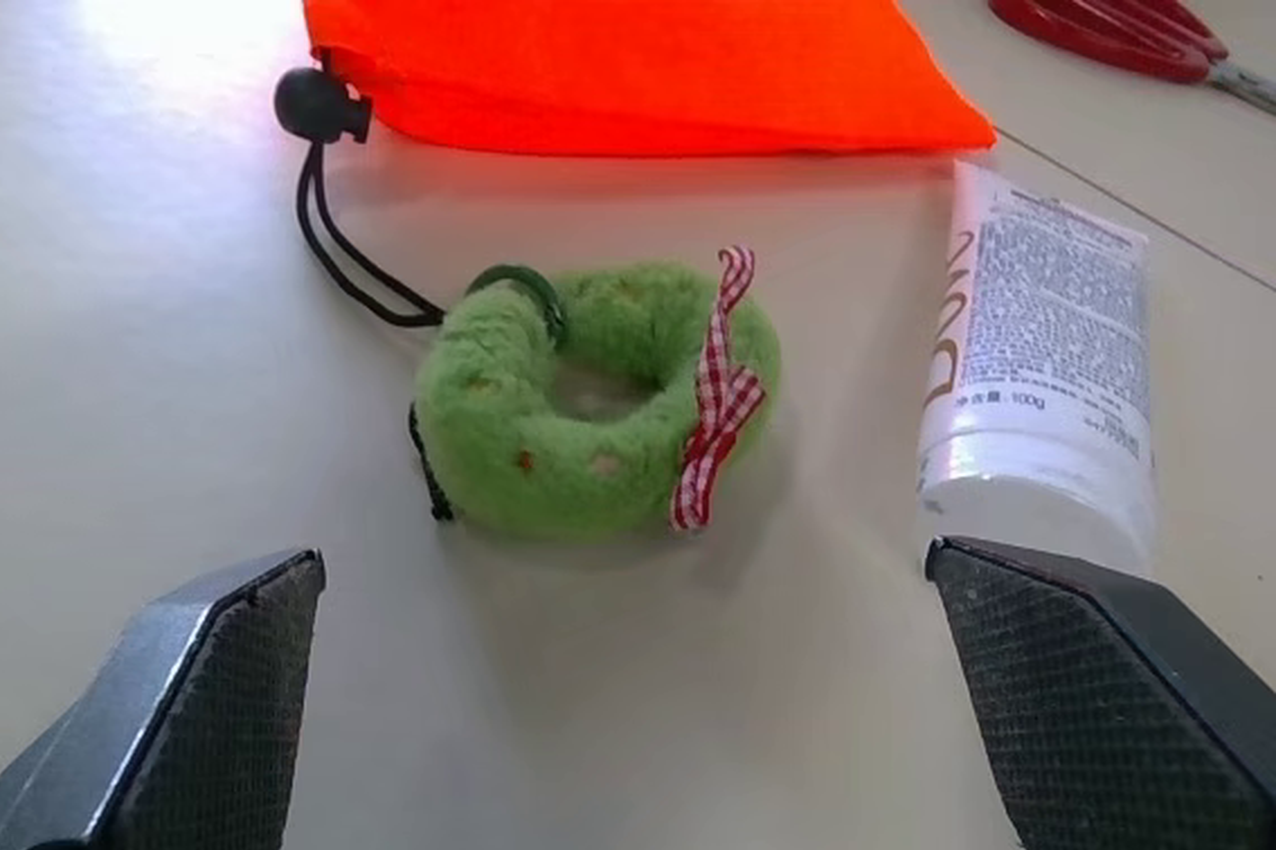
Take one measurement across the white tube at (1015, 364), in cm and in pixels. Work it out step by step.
Real size ≈ 4.2 cm
Endpoints: (932, 353), (1148, 383)
Size in pixels = √((1148 - 932)² + (383 - 353)²) = 218 px
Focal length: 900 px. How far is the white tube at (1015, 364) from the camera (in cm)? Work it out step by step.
Depth = focal length · real size / size in pixels = 900 · 4.2 / 218 = 17.3 cm
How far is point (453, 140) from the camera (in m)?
0.217
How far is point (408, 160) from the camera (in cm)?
21.8
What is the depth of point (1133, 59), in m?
0.332
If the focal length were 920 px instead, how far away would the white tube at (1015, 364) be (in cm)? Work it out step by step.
Depth = focal length · real size / size in pixels = 920 · 4.2 / 218 = 17.7 cm
